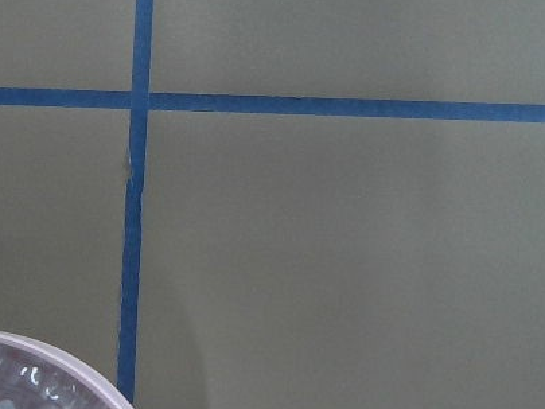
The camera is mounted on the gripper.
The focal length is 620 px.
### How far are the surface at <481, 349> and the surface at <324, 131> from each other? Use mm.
150mm.

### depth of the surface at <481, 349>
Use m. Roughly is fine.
0.36m.

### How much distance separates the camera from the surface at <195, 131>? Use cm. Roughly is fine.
35cm.

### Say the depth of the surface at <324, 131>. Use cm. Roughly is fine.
36cm.

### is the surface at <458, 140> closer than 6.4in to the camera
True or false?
False.

